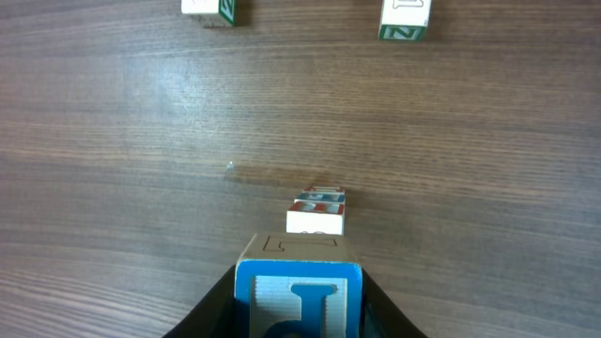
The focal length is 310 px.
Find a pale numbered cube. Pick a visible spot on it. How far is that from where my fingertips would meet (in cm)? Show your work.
Where the fingertips would meet: at (296, 280), depth ~ 9.5 cm
Pale numbered cube: at (314, 217), depth ~ 16.1 cm
Forward = object depth - fingertip depth = 16.1 - 9.5 = 6.6 cm
Right of the fingertips ~ 0.9 cm
Down from the fingertips ~ -0.9 cm
Straight-line distance = sqrt(forward**2 + right**2 + down**2) = sqrt(6.6**2 + 0.9**2 + (-0.9)**2) = 6.7 cm
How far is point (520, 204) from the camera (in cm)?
22.3
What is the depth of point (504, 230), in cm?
22.6
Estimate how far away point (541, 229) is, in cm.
22.2
